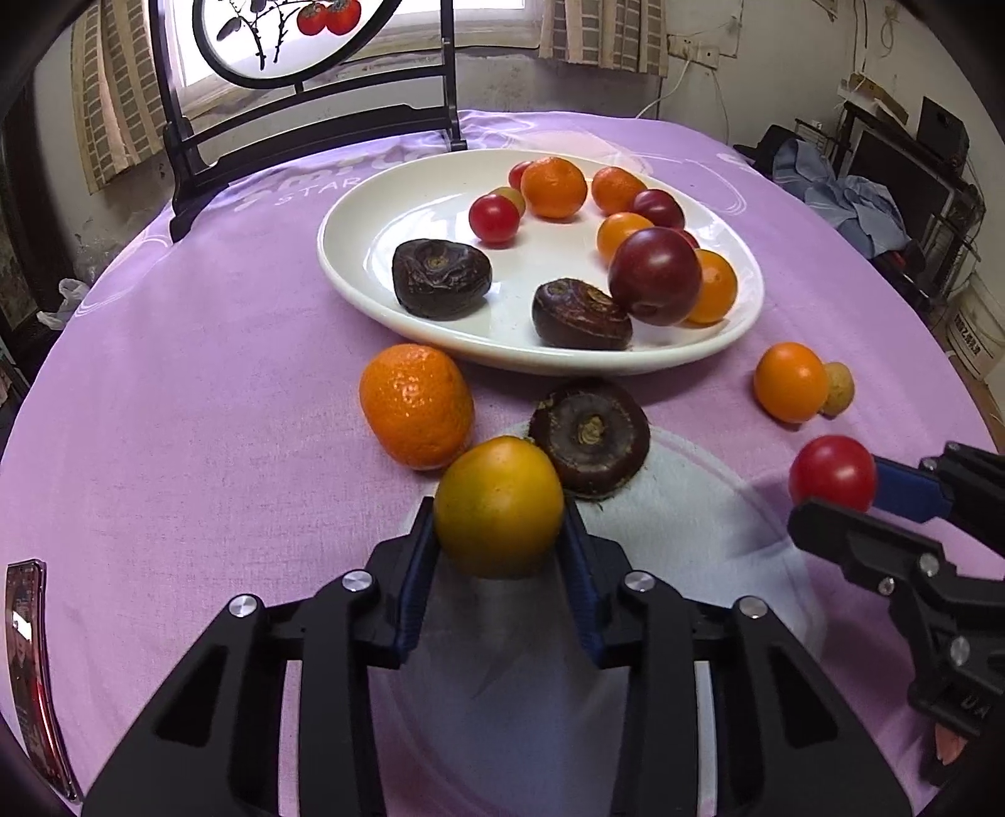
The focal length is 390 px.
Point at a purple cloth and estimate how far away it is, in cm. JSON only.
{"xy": [188, 376], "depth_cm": 16.4}
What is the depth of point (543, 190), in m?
0.219
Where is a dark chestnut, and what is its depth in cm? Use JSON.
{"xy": [590, 436], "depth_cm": 12.4}
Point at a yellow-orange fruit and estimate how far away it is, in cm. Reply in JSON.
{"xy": [499, 506], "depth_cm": 9.5}
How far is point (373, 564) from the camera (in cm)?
8.7
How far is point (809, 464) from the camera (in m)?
0.086
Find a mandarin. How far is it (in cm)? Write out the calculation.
Location: (415, 405)
Endpoints: (374, 434), (464, 379)
Size in pixels = √((464 − 374)² + (434 − 379)²) = 105 px
Real size ≈ 3.3 cm
Distance from the camera = focal length × real size / size in pixels = 390 × 3.3 / 105 = 12.3 cm
